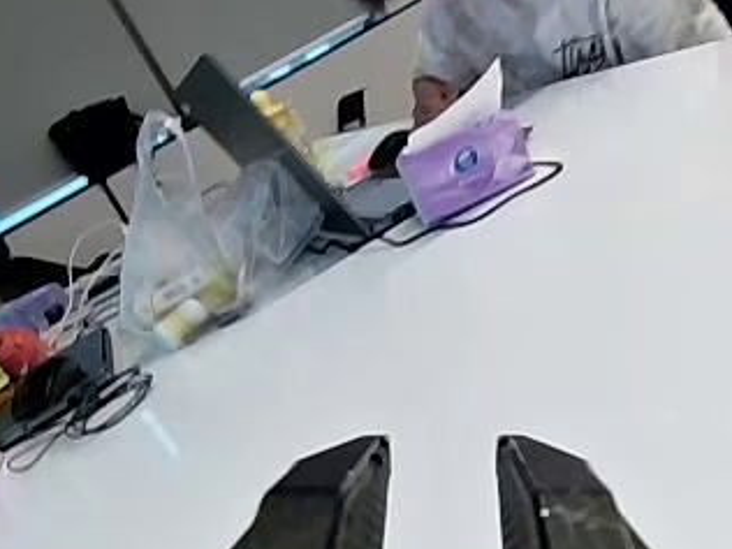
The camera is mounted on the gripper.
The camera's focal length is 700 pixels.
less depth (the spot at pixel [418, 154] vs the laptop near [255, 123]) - The spot at pixel [418, 154].
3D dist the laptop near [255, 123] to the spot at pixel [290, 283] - 17.5cm.
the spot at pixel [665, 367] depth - 32.0cm.
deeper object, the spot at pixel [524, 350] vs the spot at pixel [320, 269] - The spot at pixel [320, 269].
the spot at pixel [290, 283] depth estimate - 85.4cm.
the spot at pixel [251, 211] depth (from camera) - 83.1cm.
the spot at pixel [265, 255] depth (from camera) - 83.4cm.
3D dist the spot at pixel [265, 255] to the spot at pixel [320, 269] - 6.3cm.
